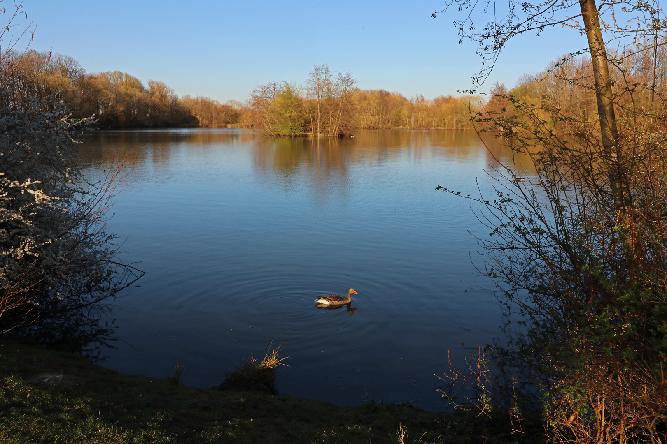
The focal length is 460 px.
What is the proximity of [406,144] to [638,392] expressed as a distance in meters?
53.2

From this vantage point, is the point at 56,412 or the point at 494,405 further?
the point at 494,405

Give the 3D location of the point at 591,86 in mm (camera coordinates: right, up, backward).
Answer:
(3095, 1620, -5566)

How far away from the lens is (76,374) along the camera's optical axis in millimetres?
6137

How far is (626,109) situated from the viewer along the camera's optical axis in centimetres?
553

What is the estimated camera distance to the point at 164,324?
8492 mm

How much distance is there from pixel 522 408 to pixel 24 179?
28.8ft

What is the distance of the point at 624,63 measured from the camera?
20.0 ft

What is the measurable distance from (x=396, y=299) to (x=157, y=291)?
5161 mm

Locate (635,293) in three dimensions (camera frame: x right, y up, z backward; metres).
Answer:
(2.63, -0.63, -4.05)

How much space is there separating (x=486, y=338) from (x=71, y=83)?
7362 cm

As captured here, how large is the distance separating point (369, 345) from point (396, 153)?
125ft

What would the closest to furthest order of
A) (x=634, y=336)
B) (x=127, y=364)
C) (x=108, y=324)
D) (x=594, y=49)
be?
(x=634, y=336) → (x=594, y=49) → (x=127, y=364) → (x=108, y=324)

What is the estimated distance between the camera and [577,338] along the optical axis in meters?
4.38

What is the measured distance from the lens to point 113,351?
7551 millimetres

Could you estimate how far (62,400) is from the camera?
5.07 m

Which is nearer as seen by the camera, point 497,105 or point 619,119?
point 619,119

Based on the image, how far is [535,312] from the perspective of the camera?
5.61 m

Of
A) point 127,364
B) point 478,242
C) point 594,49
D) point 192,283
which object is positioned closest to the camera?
point 594,49

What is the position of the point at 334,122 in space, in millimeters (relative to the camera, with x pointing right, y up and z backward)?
(95, 15334, -71375)

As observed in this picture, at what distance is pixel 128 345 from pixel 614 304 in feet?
23.2

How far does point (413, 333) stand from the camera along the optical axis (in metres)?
8.27

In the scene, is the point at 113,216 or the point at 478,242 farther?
the point at 113,216
